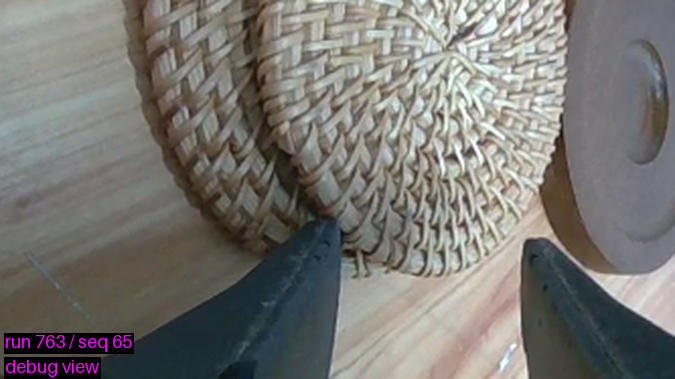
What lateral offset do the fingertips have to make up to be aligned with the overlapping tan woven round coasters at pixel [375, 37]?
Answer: left by 0.010 m
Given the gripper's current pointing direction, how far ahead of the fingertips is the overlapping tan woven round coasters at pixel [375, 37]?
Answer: about 0.032 m
